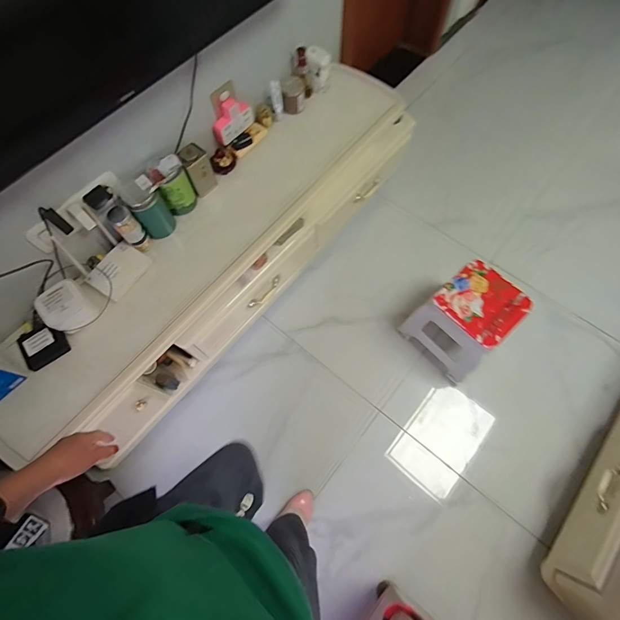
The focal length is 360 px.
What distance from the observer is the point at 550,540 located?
1.103 m

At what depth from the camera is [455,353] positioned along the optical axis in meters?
1.304

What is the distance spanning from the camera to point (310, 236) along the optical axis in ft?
4.229

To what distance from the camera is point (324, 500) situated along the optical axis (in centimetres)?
118.7

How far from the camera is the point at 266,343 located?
1365 millimetres

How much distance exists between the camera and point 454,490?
118.9 cm

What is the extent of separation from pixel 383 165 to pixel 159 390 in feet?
3.775

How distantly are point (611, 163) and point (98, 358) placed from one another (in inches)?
86.51

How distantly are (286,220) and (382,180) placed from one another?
1.902ft

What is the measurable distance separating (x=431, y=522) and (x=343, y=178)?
118.7cm

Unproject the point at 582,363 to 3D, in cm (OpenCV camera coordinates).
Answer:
(102.3, 20.0, 134.3)

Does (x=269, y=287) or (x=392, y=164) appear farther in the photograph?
(x=392, y=164)

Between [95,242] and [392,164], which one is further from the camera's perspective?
[392,164]

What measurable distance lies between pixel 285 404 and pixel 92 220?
0.828 m

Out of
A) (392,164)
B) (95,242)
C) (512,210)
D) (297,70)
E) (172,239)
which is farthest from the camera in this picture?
(512,210)

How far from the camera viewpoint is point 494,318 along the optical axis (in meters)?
1.095

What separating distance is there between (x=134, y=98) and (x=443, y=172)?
4.821 ft

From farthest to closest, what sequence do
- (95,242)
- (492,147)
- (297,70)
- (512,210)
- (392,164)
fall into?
1. (492,147)
2. (512,210)
3. (392,164)
4. (297,70)
5. (95,242)

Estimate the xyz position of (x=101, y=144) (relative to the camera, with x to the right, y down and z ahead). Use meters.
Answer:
(-0.466, -0.371, 0.800)

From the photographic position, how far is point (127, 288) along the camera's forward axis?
976 millimetres

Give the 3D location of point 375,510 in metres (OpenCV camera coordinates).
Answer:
(0.211, 0.650, 1.161)

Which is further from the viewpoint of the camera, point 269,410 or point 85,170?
point 269,410

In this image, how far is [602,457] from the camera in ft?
3.626
